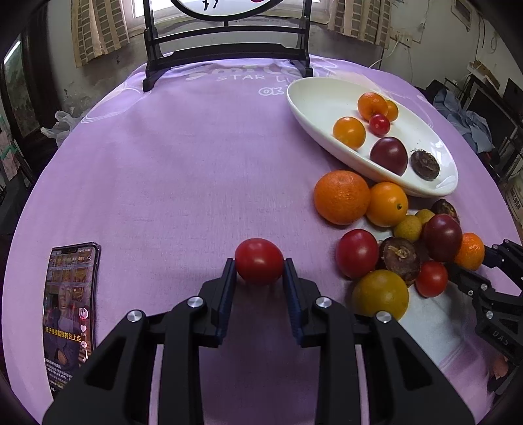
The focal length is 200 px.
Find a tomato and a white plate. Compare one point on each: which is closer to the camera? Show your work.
Tomato: at (258, 259), depth ≈ 10.8 cm
White plate: at (318, 101), depth ≈ 25.0 cm
Depths: 10.8 < 25.0
Answer: tomato
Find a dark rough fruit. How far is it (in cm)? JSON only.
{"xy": [425, 165], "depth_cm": 16.8}
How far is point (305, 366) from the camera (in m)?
0.095
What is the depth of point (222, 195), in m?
0.162
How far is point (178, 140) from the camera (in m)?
0.200
